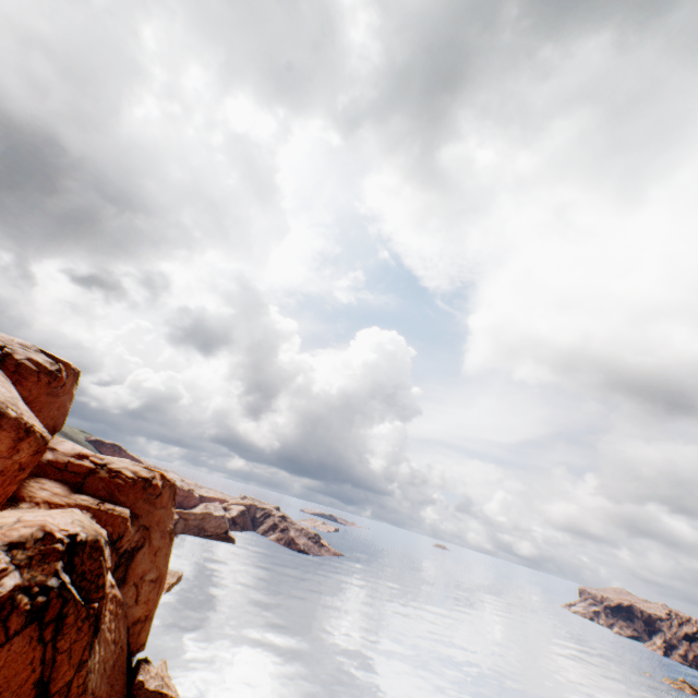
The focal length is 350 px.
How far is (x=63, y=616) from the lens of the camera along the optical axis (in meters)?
22.6

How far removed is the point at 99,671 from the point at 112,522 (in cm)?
1254

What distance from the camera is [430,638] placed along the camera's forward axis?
75.1 metres

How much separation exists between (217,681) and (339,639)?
27933mm

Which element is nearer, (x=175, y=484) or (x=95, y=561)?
(x=95, y=561)

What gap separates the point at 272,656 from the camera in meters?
49.6

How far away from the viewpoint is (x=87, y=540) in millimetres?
26672

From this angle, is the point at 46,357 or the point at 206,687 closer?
the point at 46,357

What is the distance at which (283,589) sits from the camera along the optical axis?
79.9m

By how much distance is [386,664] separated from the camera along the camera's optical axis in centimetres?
5697

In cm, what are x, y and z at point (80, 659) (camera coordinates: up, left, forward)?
(-2137, 1851, 2403)

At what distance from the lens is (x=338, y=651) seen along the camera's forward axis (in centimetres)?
5678

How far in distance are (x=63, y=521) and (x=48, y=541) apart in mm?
3057

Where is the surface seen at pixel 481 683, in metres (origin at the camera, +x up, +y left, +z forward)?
(-57.56, -22.82, 60.09)

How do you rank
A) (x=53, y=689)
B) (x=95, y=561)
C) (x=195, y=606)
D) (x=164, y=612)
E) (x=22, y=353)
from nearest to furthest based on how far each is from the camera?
(x=53, y=689), (x=95, y=561), (x=22, y=353), (x=164, y=612), (x=195, y=606)

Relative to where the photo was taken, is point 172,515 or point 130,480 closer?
point 130,480

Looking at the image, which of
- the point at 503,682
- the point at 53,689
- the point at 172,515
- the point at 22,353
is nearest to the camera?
the point at 53,689

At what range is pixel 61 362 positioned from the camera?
1404 inches

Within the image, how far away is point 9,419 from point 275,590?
7176 cm

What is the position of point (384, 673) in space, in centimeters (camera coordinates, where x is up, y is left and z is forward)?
(-5003, -547, 5381)

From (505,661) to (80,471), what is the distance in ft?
294

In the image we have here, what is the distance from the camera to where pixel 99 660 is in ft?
98.8

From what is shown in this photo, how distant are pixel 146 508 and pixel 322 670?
33981 mm
